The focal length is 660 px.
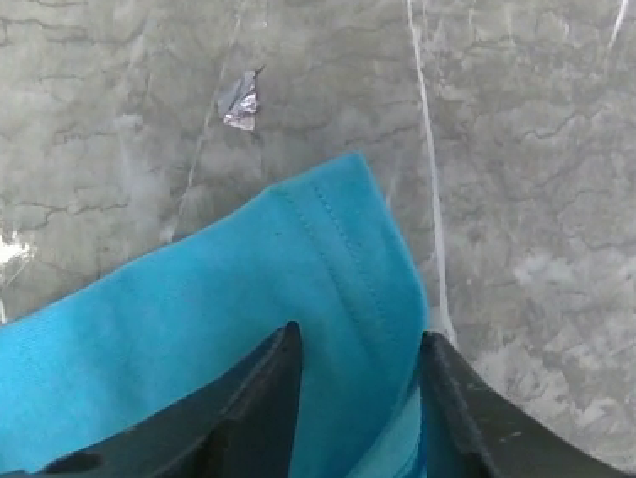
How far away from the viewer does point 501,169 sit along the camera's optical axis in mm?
171

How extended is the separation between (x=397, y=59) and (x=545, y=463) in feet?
0.37

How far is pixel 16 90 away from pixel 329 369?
0.09 m

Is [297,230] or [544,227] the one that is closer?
[297,230]

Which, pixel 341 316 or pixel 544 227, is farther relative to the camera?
pixel 544 227

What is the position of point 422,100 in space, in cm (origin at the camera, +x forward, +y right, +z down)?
(16.4, 2.6, -3.4)

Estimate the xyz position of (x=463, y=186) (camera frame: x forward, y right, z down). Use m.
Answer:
(0.168, 0.037, -0.013)

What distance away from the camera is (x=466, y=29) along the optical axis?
0.547ft

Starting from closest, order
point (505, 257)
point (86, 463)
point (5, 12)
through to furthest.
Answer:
point (86, 463), point (5, 12), point (505, 257)

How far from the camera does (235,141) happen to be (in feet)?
0.49

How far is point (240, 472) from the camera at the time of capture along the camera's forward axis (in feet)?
0.30

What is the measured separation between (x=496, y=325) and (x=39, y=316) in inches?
4.30

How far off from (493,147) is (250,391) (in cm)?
9.8

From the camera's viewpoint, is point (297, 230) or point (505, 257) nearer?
point (297, 230)

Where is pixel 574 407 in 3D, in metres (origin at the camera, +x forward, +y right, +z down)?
(0.181, 0.073, 0.048)

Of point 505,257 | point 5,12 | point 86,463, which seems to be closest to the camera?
point 86,463

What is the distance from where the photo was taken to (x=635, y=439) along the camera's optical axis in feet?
0.62

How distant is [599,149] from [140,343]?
0.13m

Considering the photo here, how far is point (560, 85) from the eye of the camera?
0.18 m

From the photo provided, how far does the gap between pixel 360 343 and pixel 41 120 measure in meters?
0.08

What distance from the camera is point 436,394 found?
0.11m

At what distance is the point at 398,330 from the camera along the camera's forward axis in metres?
0.16

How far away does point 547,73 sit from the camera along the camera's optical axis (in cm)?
17.5
